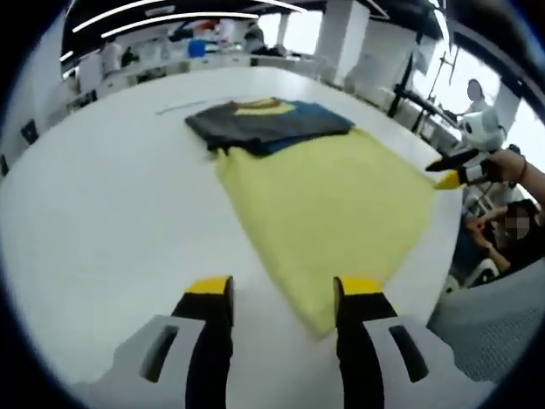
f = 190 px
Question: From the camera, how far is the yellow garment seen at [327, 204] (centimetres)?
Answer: 19.6 centimetres

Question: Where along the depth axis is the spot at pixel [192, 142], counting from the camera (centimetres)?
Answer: 25.0 centimetres

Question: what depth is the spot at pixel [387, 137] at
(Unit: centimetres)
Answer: 38.1 centimetres

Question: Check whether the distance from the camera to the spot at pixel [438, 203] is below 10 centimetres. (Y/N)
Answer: N

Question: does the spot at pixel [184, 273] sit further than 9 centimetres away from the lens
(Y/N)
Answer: Y

